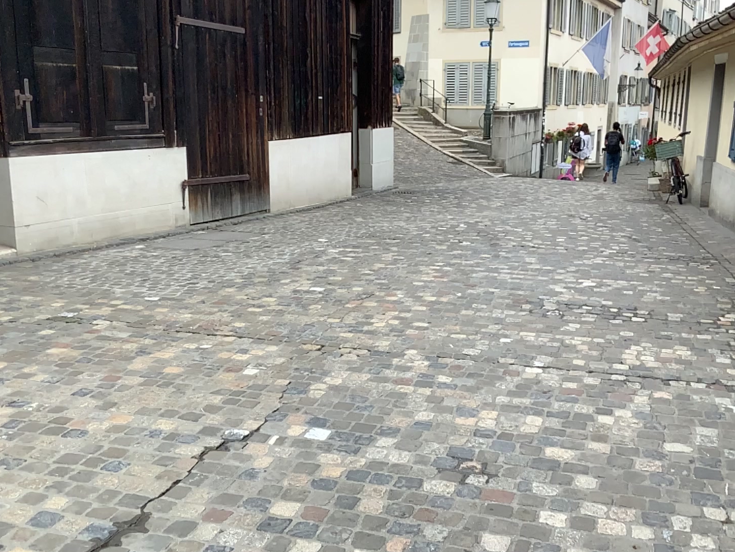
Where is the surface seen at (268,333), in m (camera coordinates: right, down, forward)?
(-0.57, 0.34, 4.73)

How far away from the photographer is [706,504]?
267 centimetres

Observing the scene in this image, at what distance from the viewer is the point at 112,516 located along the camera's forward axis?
8.83 feet

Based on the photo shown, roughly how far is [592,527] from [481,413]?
3.23ft

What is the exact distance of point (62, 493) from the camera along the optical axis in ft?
9.31

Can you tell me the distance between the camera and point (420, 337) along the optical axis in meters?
4.60

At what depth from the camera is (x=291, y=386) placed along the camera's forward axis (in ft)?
12.6

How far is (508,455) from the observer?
121 inches

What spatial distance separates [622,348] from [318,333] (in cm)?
172

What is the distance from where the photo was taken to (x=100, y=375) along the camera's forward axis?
13.2 ft

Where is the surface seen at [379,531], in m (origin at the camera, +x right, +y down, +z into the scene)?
(0.04, 0.82, 2.57)

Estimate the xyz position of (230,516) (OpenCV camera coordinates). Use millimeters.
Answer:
(-453, 795, 2676)

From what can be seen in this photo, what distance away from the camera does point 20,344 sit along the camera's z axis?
15.0 feet

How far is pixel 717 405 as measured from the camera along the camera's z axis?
11.6ft
